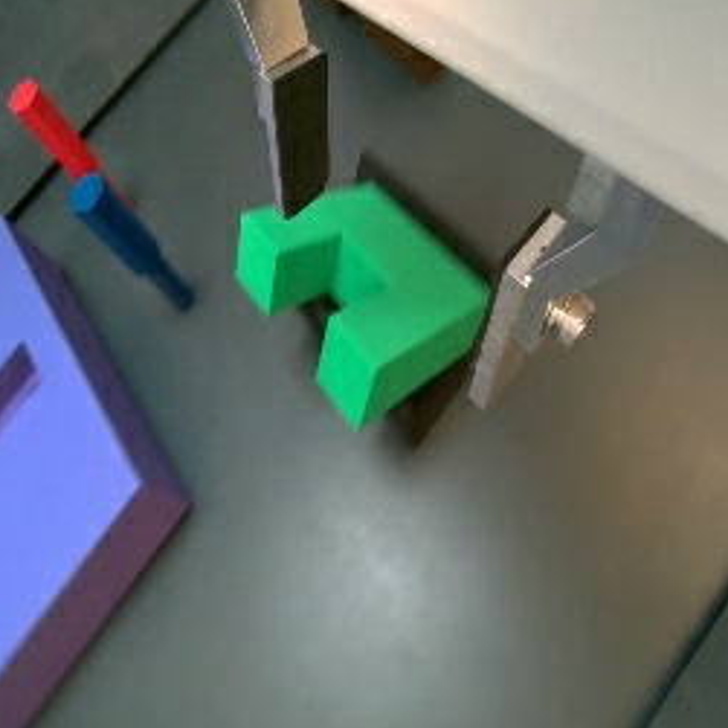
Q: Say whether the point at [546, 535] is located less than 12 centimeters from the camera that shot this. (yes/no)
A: no
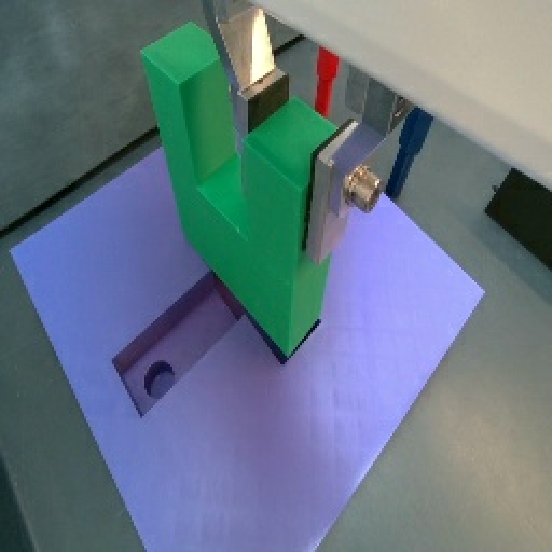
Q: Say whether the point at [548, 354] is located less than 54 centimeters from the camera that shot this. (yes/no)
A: yes
